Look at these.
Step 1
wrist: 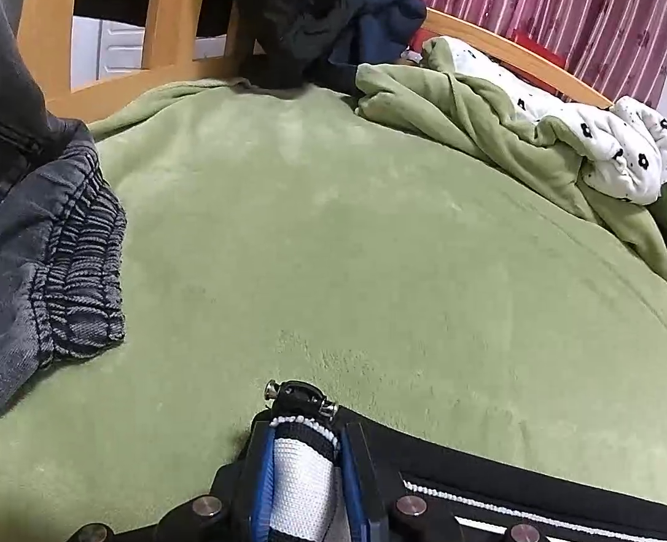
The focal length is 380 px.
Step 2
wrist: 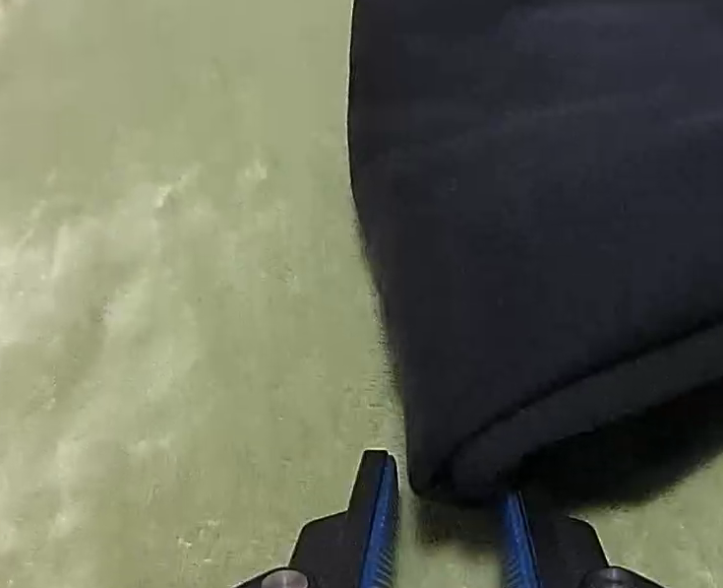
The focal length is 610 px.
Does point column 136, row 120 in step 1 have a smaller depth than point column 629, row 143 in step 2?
nope
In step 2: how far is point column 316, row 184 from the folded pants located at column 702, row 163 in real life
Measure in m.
approx. 0.125 m
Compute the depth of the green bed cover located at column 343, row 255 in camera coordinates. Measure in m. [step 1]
approx. 0.250 m
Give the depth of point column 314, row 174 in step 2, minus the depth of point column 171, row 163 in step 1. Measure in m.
-0.100 m
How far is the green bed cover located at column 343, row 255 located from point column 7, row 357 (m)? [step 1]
approx. 0.202 m
